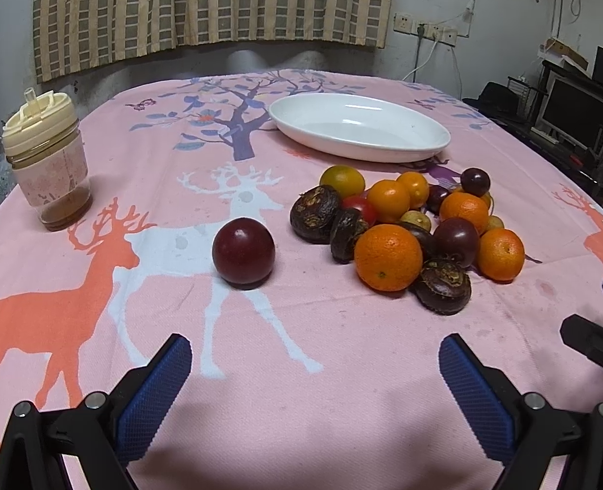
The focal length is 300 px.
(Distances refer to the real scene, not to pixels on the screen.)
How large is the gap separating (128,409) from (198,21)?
108.9 centimetres

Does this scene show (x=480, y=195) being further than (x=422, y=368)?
Yes

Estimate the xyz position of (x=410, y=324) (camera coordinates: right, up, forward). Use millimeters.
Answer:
(67, -49, 173)

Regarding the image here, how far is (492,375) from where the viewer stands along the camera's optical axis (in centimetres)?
7.1

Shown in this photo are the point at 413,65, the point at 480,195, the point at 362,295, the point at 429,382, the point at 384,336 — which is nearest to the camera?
the point at 429,382

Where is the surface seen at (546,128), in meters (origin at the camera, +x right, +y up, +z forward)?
(1.329, 0.654, 1.147)

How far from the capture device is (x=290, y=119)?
416 millimetres

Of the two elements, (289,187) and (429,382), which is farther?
(289,187)

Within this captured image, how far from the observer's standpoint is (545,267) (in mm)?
214

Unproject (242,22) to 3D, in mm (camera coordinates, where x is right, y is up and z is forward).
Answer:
(-229, 836, 894)

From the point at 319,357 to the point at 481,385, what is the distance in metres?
0.098

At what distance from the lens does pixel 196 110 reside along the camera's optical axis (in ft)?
1.521

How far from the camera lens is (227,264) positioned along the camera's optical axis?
0.178 m

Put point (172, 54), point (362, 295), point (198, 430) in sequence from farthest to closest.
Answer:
1. point (172, 54)
2. point (362, 295)
3. point (198, 430)

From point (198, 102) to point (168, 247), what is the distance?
0.399 metres

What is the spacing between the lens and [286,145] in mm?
351

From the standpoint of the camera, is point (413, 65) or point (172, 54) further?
point (413, 65)

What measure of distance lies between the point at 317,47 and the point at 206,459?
1298 mm

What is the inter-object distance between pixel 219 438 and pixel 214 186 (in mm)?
226

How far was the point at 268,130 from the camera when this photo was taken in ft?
1.284

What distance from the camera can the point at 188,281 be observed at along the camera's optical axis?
190 mm

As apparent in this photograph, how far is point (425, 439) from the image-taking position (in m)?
0.117

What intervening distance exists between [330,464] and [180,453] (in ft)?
0.231
